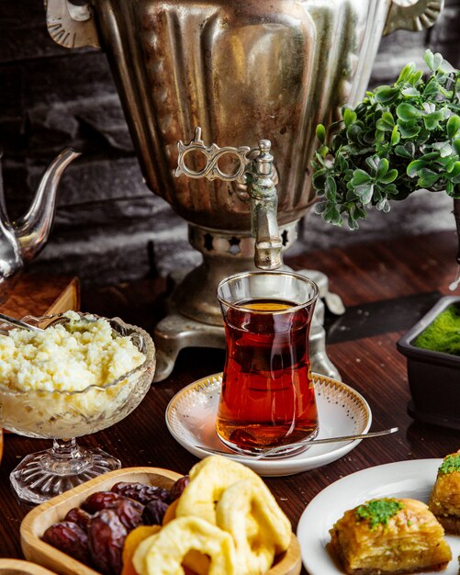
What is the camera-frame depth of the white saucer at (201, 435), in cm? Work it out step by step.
Opposite edges: (165, 424), (371, 424)
True size across the line of sight ~ 11.6 cm
Size in the image = 371 - 165 = 206 px
Focal length ~ 1260 px
Distance from the camera = focal length * true size / size in the image = 1260 * 11.6 / 206 = 71.0 cm
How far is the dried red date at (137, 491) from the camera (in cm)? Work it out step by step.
Opposite edges: (111, 487), (170, 500)
True size across the line of sight ~ 2.9 cm
Size in the image = sqrt((170 - 111)**2 + (500 - 487)**2) = 60 px
Distance from the camera = focal length * true size / size in the image = 1260 * 2.9 / 60 = 60.9 cm
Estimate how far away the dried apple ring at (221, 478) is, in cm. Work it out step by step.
Opposite edges: (176, 516), (244, 466)
True size across the line of sight ~ 3.8 cm
Size in the image = sqrt((244 - 176)**2 + (516 - 466)**2) = 84 px
Distance from the camera = focal length * true size / size in the image = 1260 * 3.8 / 84 = 57.0 cm
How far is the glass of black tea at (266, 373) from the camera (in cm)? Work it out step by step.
Opposite edges: (263, 270), (262, 452)
True size across the line of sight ~ 9.9 cm
Size in the image = sqrt((263 - 262)**2 + (452 - 270)**2) = 182 px
Distance from the camera = focal length * true size / size in the image = 1260 * 9.9 / 182 = 68.5 cm
